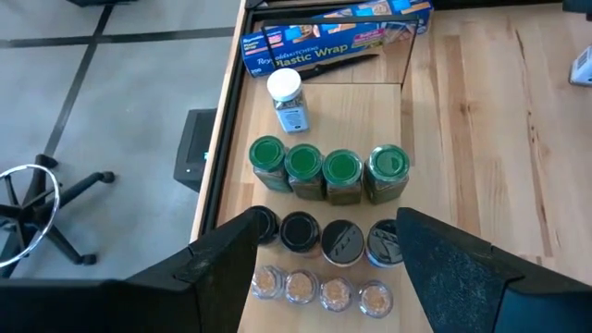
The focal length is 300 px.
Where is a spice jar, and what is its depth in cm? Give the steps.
Pixel: (342, 166)
Opposite edges: (325, 177), (361, 177)
Size in the image = 361 - 325 = 36 px
True size ~ 4.0 cm
Distance from the camera = focal length * true size / size in the image = 300 * 4.0 / 36 = 33.3 cm
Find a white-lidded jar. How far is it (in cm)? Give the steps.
Pixel: (284, 82)
Opposite edges: (274, 103), (303, 97)
Size in the image = sqrt((303 - 274)**2 + (103 - 97)**2) = 30 px
True size ~ 4.0 cm
Distance from the camera = focal length * true size / size in the image = 300 * 4.0 / 30 = 40.0 cm
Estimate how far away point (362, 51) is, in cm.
57.1
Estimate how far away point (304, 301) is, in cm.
33.8
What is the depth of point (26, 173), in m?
1.509
